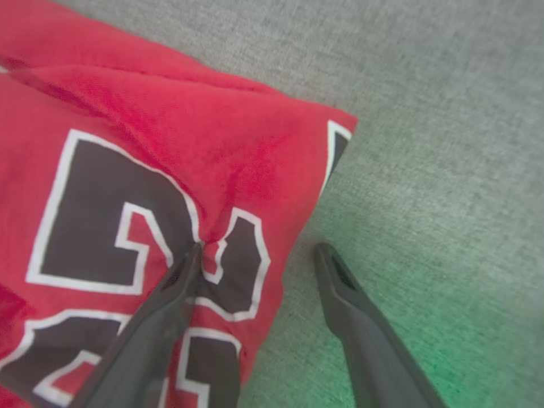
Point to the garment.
(3, 141)
